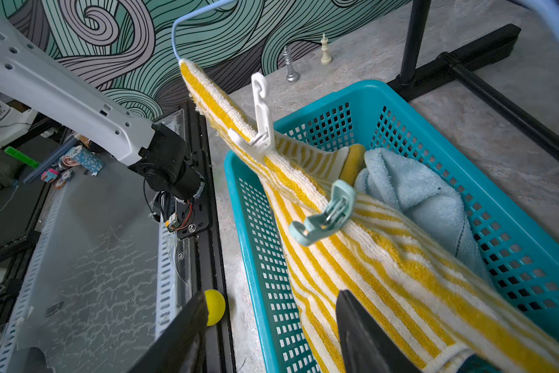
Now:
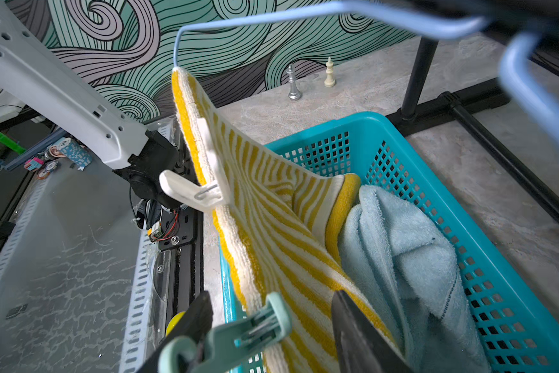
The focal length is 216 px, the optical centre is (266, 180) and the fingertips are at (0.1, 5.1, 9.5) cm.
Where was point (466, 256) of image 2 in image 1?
[473, 202]
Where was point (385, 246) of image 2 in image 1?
[393, 202]
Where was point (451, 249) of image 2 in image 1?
[457, 196]
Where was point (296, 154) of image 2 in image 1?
[300, 131]
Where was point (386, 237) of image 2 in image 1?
[394, 194]
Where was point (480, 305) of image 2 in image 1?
[489, 247]
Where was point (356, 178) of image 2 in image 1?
[361, 147]
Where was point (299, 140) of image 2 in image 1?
[301, 116]
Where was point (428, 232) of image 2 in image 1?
[433, 183]
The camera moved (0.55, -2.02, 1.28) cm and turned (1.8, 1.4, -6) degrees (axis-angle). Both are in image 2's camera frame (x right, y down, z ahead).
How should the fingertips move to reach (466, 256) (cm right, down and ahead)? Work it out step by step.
Match in image 1: (473, 202)
Lens distortion: small, but non-square pixels can throw off triangulation
Estimated depth ≈ 21.6 cm
Right of the camera ≈ 20.1 cm
Down from the camera ≈ 7.1 cm
Offset = (right, down, depth) − fingertips = (20.1, 7.1, 21.6) − (0.1, 5.1, 9.5) = (20.0, 2.0, 12.1) cm
Between the fingers? no
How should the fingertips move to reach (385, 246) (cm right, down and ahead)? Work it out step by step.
Match in image 1: (393, 202)
Lens distortion: small, but non-square pixels can throw off triangulation
Estimated depth ≈ 22.1 cm
Right of the camera ≈ 12.2 cm
Down from the camera ≈ 6.4 cm
Offset = (right, down, depth) − fingertips = (12.2, 6.4, 22.1) − (0.1, 5.1, 9.5) = (12.1, 1.3, 12.6) cm
Between the fingers? no
